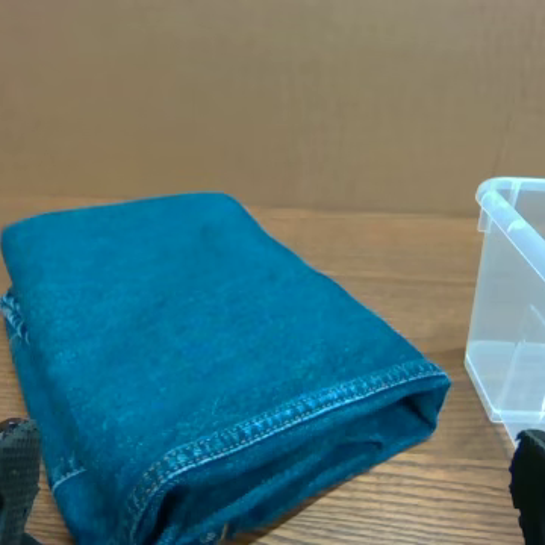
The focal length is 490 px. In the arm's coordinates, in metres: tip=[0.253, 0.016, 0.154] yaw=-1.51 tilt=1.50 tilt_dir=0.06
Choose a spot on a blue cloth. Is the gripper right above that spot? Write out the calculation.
Blue cloth: pixel (223, 388)
Spot straight below the gripper: below the picture
Error right in the picture ≈ -0.021 m
Error up in the picture ≈ 0.119 m
Picture right, in the arm's axes = (cos(yaw), sin(yaw)) = (cos(-1.51), sin(-1.51)) = (0.061, -0.998)
Picture up, in the arm's axes = (-sin(yaw), cos(yaw)) = (0.998, 0.061)
Move = error right × picture right + error up × picture up = -0.021 × (0.061, -0.998) + 0.119 × (0.998, 0.061) = (0.117, 0.028) m
Target = tip + move = (0.253, 0.016) + (0.117, 0.028) = (0.370, 0.044) m
Distance to move = √(0.117² + 0.028²) = 0.120 m
Lined up (within 0.02 m)? 0.120 ≥ 0.02, so no
